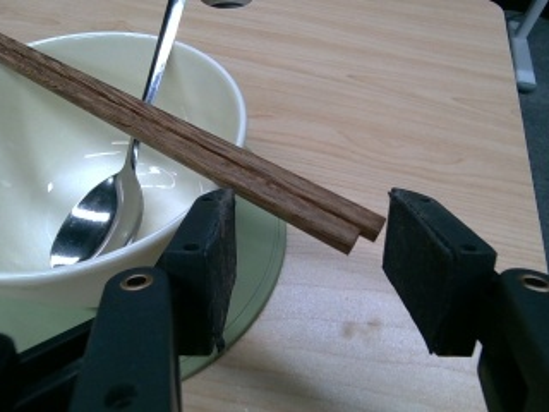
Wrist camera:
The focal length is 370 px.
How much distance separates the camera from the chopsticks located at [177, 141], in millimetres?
112mm
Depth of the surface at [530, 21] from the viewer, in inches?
55.9in
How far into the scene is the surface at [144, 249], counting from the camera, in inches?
4.0in
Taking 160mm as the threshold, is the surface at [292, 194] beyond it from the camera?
no
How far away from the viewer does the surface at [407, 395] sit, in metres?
0.144m
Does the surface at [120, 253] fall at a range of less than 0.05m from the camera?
no
